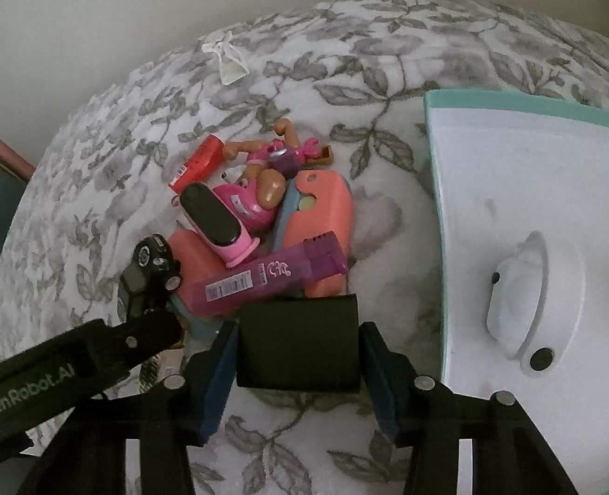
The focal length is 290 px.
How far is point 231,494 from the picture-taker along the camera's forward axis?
0.116 metres

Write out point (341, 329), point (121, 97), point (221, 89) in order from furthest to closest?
point (121, 97) > point (221, 89) > point (341, 329)

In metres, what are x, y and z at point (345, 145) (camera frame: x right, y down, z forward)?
(0.027, -0.068, 0.180)

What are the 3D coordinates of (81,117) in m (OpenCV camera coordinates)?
(-0.519, -0.311, 0.469)

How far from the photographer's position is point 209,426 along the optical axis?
0.221 ft

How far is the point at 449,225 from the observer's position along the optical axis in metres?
0.137

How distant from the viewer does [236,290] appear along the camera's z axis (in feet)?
0.426

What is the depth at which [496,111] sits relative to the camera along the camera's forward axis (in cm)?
13.5

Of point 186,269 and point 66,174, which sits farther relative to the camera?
point 66,174

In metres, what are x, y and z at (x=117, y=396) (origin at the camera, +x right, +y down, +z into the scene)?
(-0.142, 0.114, 0.163)

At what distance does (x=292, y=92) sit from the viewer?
0.716 feet

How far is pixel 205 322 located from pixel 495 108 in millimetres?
214

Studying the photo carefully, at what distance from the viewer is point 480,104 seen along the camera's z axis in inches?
5.29

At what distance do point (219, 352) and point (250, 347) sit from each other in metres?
0.019

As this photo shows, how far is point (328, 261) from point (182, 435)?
3.44 inches

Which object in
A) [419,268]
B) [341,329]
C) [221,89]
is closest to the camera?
[341,329]

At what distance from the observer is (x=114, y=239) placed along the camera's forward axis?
0.742ft

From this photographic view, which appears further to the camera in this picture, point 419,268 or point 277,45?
point 277,45

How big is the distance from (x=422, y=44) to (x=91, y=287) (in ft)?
1.258

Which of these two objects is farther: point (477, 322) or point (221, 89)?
point (221, 89)

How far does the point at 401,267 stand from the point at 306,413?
0.089m

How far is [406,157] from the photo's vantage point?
0.534 feet
